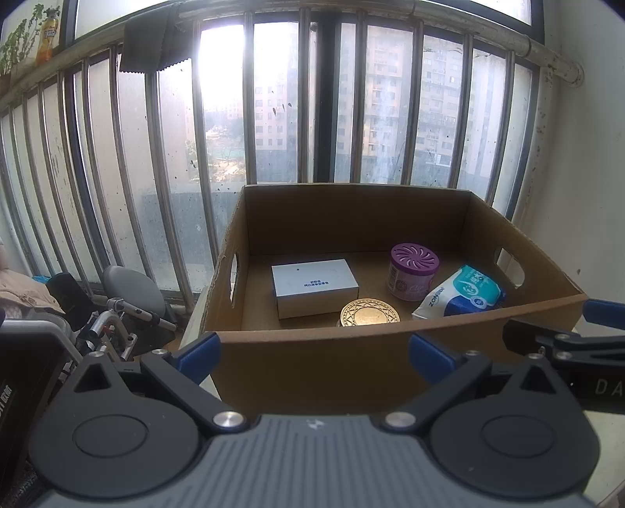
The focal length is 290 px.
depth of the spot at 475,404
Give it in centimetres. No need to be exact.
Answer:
6 centimetres
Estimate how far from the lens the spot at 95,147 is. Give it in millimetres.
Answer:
569 millimetres
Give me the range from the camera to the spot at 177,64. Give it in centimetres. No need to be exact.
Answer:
50 centimetres
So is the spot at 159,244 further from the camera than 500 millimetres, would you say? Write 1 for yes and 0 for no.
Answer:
1
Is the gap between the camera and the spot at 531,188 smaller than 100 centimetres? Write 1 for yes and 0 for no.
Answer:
1
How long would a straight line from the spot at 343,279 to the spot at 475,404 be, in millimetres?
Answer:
277 millimetres
